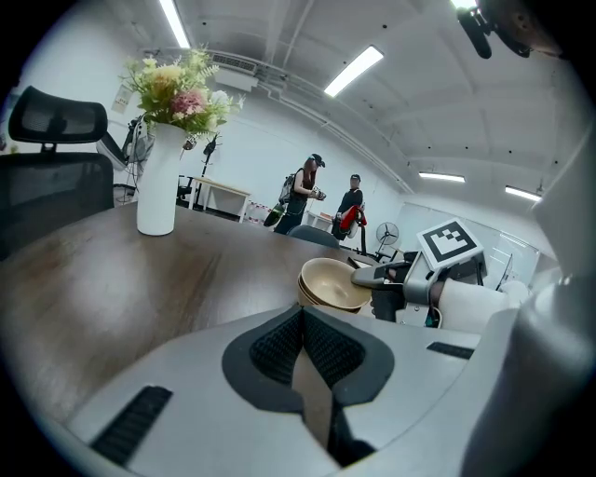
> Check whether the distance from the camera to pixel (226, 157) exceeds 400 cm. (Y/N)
N
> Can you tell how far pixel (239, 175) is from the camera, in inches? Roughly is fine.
That's 106 in.
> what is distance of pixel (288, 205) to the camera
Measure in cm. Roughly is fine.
It's roughly 178 cm from the lens.
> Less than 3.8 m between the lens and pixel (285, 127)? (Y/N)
Y
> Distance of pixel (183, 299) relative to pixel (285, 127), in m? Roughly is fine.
roughly 3.51 m
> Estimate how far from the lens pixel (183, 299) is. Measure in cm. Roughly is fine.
I'd say 15 cm.
